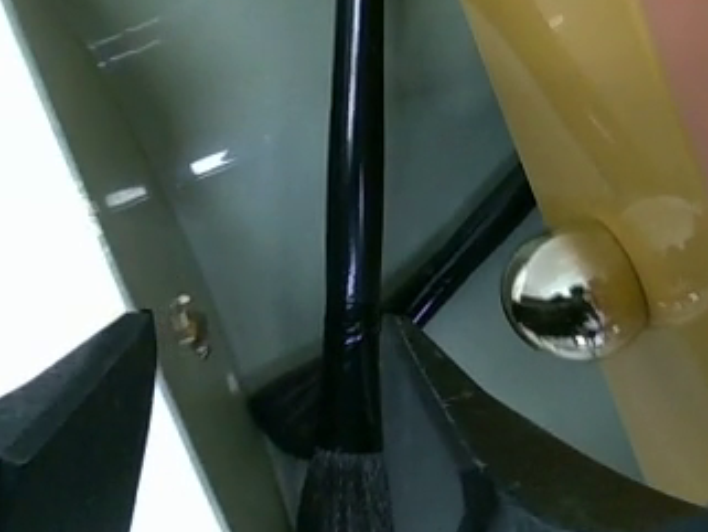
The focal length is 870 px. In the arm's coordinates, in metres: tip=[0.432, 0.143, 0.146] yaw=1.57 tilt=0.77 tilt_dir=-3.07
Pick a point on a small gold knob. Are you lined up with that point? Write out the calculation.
Small gold knob: pixel (574, 299)
Where the gripper would land if lowered straight down: (309, 248)
Gap right in the picture ≈ 0.053 m
Gap up in the picture ≈ 0.007 m, after correcting for the viewing angle (in raw pixels, the point is below the landing spot)
Picture right, in the arm's axes = (cos(yaw), sin(yaw)) = (cos(1.57), sin(1.57)) = (0.001, 1.000)
Picture up, in the arm's axes = (-sin(yaw), cos(yaw)) = (-1.000, 0.001)
Move = gap right × picture right + gap up × picture up = 0.053 × (0.001, 1.000) + 0.007 × (-1.000, 0.001) = (-0.007, 0.053) m
Goal = tip + move = (0.432, 0.143) + (-0.007, 0.053) = (0.425, 0.196) m
Distance to move = √((-0.007)² + 0.053²) = 0.053 m
Lined up (within 0.02 m)? 0.053 ≥ 0.02, so no
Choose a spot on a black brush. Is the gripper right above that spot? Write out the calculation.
Black brush: pixel (285, 409)
Where the gripper would land if lowered straight down: (309, 248)
Gap right in the picture ≈ -0.005 m
Gap up in the picture ≈ -0.045 m
Picture right, in the arm's axes = (cos(yaw), sin(yaw)) = (cos(1.57), sin(1.57)) = (0.001, 1.000)
Picture up, in the arm's axes = (-sin(yaw), cos(yaw)) = (-1.000, 0.001)
Move = gap right × picture right + gap up × picture up = -0.005 × (0.001, 1.000) + (-0.045) × (-1.000, 0.001) = (0.045, -0.005) m
Goal = tip + move = (0.432, 0.143) + (0.045, -0.005) = (0.477, 0.138) m
Distance to move = √(0.045² + (-0.005)²) = 0.045 m
Lined up (within 0.02 m)? 0.045 ≥ 0.02, so no
